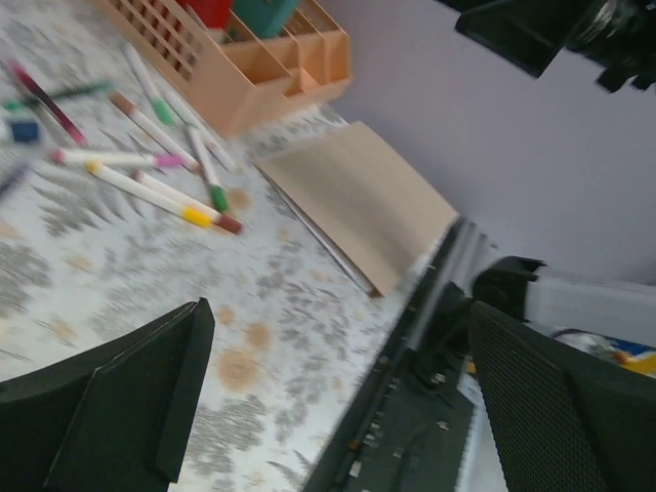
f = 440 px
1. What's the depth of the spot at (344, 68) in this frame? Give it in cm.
77.8
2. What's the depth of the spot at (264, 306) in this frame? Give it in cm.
45.9
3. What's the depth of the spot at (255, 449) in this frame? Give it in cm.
37.1
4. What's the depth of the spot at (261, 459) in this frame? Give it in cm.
36.8
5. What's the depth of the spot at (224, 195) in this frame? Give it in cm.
51.3
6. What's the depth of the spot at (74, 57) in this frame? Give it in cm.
49.9
